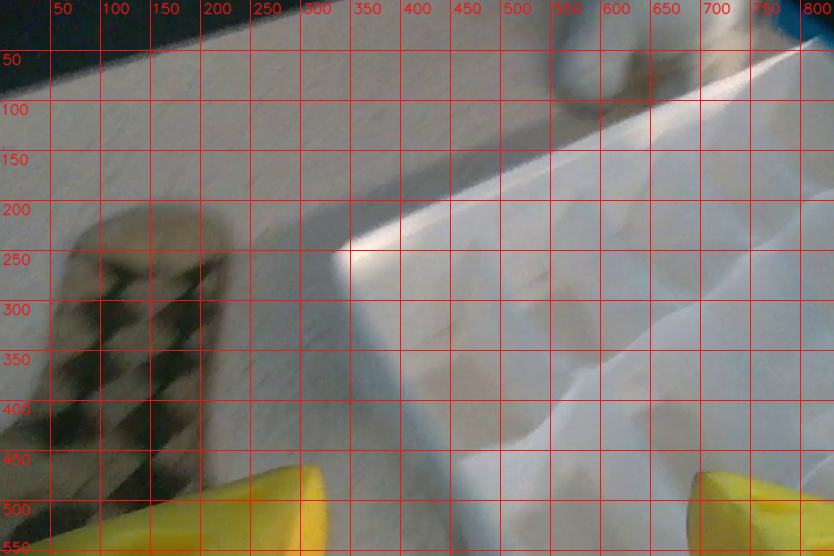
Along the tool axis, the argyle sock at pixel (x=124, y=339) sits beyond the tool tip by 189mm.
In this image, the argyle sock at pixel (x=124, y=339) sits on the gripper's left.
